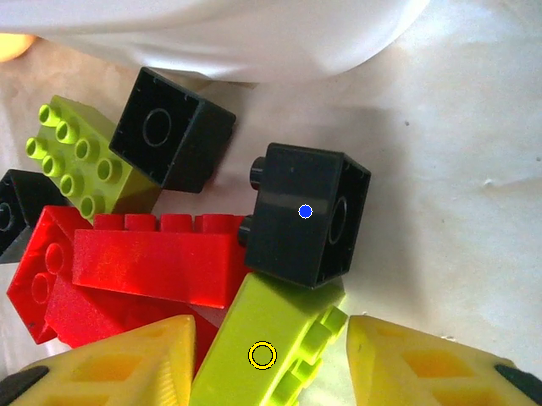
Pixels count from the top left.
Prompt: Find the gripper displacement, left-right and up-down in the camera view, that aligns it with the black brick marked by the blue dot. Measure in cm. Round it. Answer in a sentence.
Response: Lining the jaws up with the black brick marked by the blue dot requires a translation of 1cm to the right and 4cm up.

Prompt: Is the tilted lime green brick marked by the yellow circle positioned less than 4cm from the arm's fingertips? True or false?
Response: True

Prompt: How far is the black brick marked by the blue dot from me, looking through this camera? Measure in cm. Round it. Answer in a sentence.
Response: From the viewpoint of this photo, the black brick marked by the blue dot is 7cm away.

